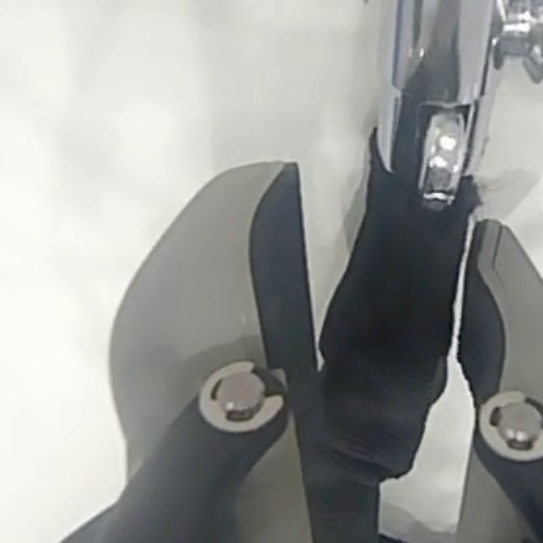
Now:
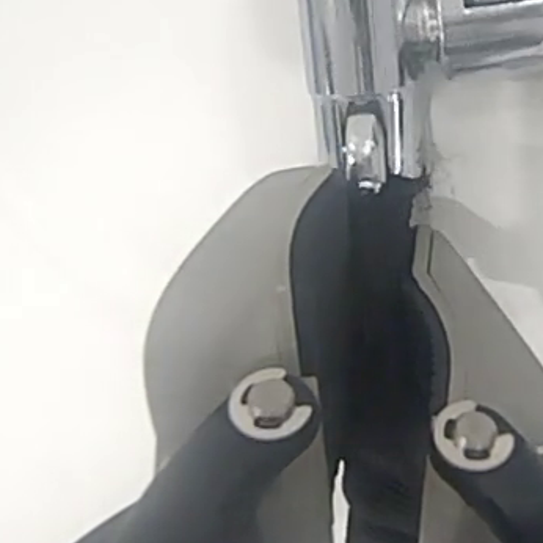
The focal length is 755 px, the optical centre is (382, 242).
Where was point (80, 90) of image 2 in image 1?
[24, 255]
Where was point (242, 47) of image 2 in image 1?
[164, 191]
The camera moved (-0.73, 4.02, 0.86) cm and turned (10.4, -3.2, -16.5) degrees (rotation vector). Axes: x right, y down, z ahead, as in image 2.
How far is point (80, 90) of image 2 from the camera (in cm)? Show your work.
Match in image 1: (24, 255)
Lens distortion: small
Without the rotation = (24, 255) rotated by (-10.4, 3.2, 16.5) degrees = (63, 294)
Disparity in y = 294 - 90 = 204 px
Pixels from centre = 294 - 242 = 52 px
Depth = (focal length · move down - pixels from centre · move ahead) / disparity = (755 · 4.02 - 52 · 0.86) / 204 = (3035.1 - 44.72) / 204 = 2990.38 / 204 = 14.7 cm
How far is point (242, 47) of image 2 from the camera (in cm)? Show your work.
Match in image 1: (164, 191)
Lens distortion: small
Without the rotation = (164, 191) rotated by (-10.4, 3.2, 16.5) degrees = (213, 273)
Disparity in y = 273 - 47 = 226 px
Pixels from centre = 273 - 242 = 31 px
Depth = (focal length · move down - pixels from centre · move ahead) / disparity = (755 · 4.02 - 31 · 0.86) / 226 = (3035.1 - 26.66) / 226 = 3008.44 / 226 = 13.3 cm
